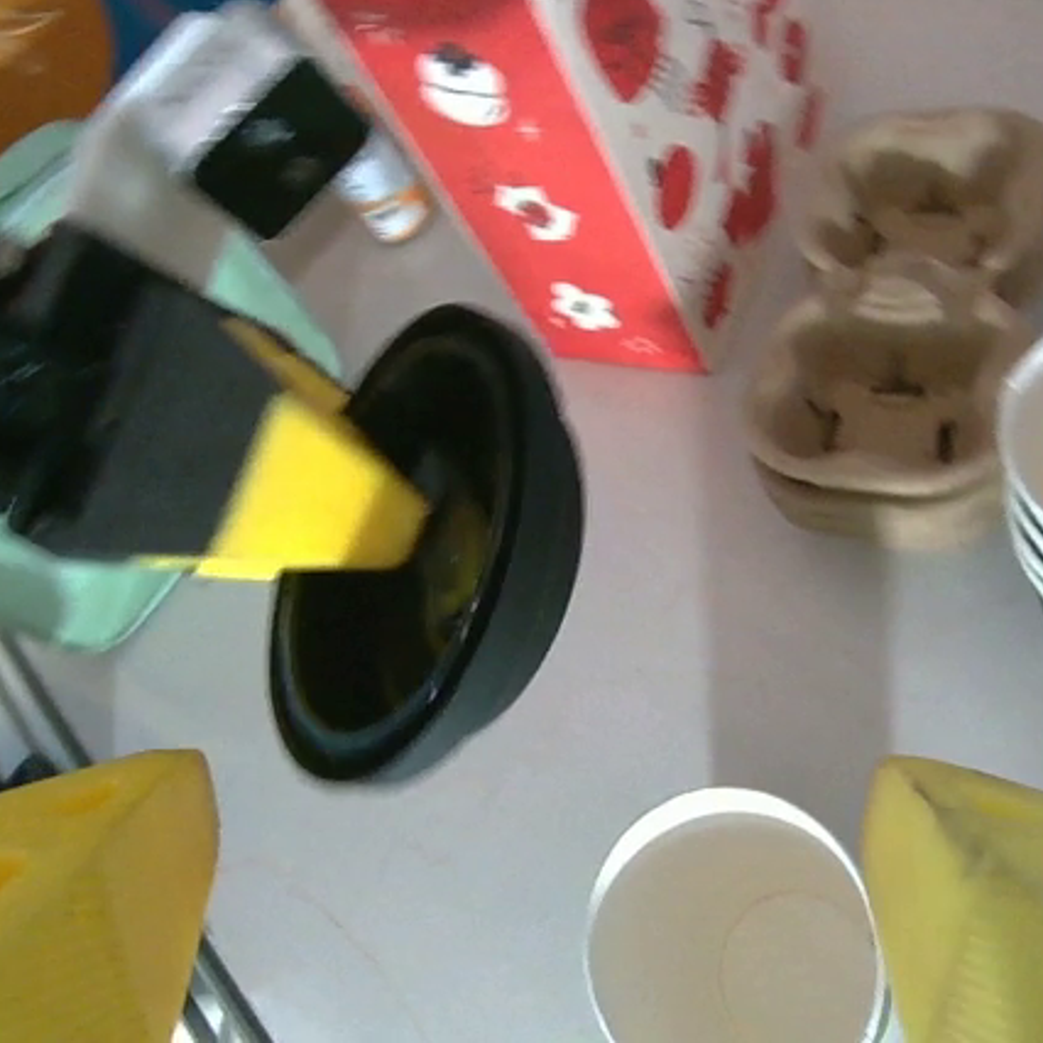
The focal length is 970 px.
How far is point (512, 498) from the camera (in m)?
0.15
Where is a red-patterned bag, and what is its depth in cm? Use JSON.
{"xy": [605, 138], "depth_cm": 40.4}
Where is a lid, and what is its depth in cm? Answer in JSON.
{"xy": [434, 539], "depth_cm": 19.4}
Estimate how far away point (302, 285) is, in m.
0.74
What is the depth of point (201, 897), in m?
0.09
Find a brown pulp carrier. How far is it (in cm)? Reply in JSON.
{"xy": [924, 358], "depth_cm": 41.0}
